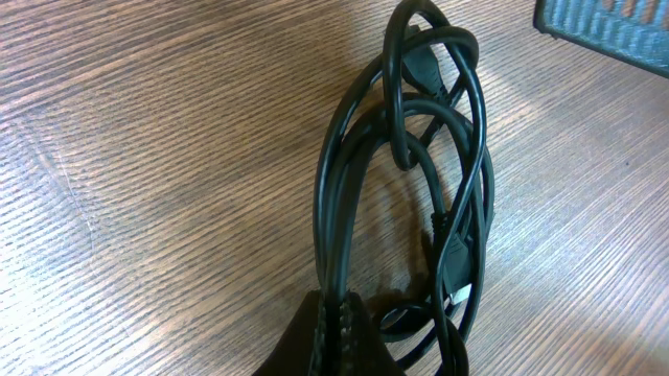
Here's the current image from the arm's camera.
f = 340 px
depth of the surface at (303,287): 6 in
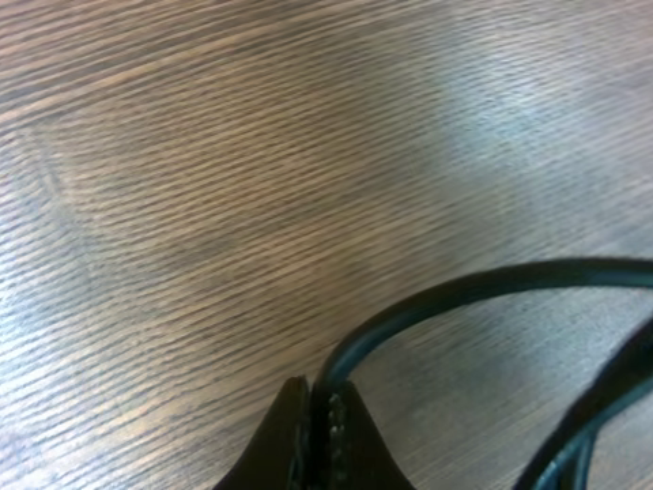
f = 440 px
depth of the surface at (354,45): 5 in
